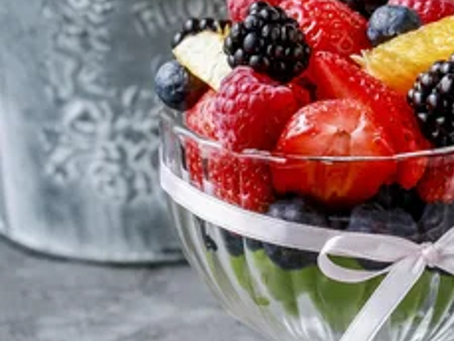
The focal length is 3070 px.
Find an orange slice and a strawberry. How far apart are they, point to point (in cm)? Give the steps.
Orange slice: at (417, 50), depth ≈ 79.6 cm
Strawberry: at (379, 104), depth ≈ 78.0 cm
Gap in the image plane ≈ 1.7 cm
Depth gap = 79.6 - 78.0 = 1.6 cm
Total distance = √(gap in the image plane² + depth gap²) = √(1.7² + 1.6²) = 2.3 cm
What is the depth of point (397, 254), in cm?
77.5
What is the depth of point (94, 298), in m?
0.984
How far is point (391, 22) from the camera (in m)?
0.807
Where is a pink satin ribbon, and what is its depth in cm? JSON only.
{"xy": [387, 250], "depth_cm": 77.3}
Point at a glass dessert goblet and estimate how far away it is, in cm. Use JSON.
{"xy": [340, 300], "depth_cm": 78.8}
